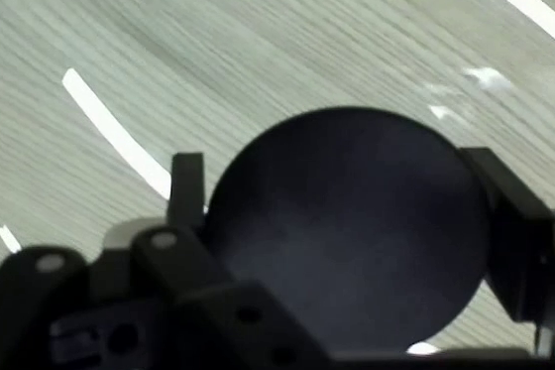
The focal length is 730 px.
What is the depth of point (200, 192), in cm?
14.4
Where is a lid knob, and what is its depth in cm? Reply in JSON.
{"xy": [361, 230], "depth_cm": 14.0}
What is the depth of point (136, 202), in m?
0.401
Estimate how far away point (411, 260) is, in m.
0.140
